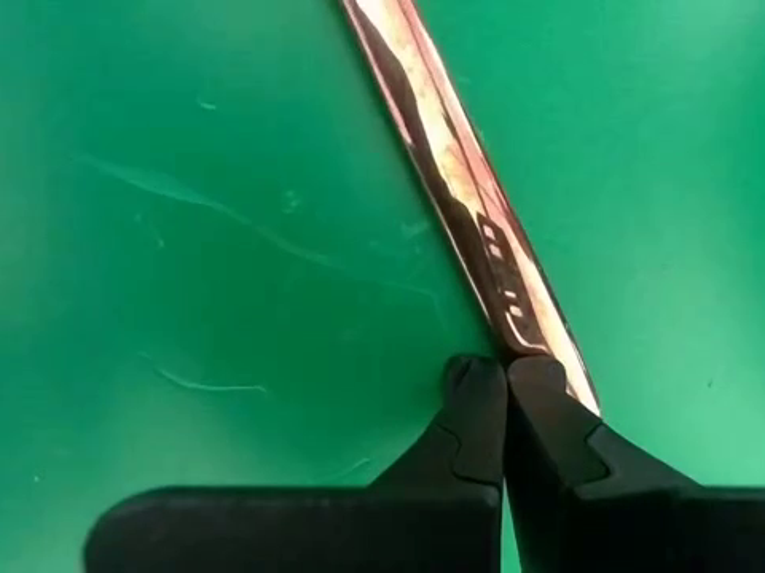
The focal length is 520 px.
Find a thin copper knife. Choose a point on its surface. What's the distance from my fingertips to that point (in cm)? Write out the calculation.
Where the fingertips would meet: pixel (507, 381), depth ~ 11.0 cm
Thin copper knife: pixel (482, 225), depth ~ 9.9 cm
Forward = object depth - fingertip depth = 9.9 - 11.0 = -1.1 cm
Right of the fingertips ~ -0.6 cm
Down from the fingertips ~ -3.2 cm
Straight-line distance = sqrt(forward**2 + right**2 + down**2) = sqrt((-1.1)**2 + (-0.6)**2 + (-3.2)**2) = 3.4 cm
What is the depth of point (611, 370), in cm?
11.7
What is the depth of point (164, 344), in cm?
9.0
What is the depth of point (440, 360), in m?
0.106
